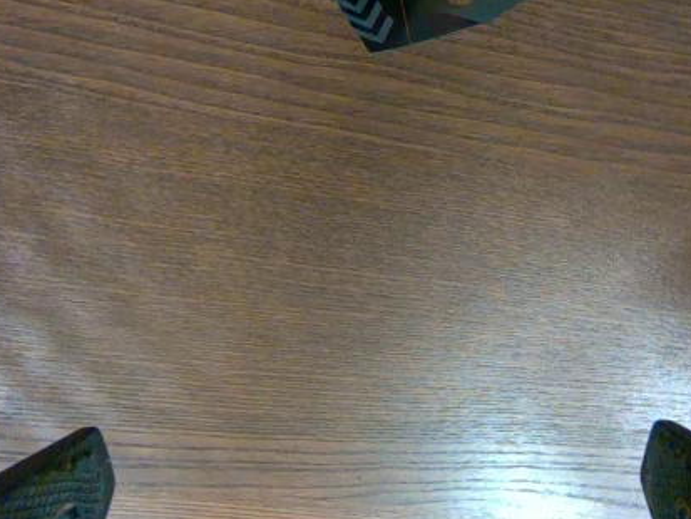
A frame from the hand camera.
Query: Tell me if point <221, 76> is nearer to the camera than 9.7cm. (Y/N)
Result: N
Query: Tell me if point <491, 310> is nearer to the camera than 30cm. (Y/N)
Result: Y
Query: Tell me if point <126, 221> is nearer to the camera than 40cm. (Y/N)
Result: Y
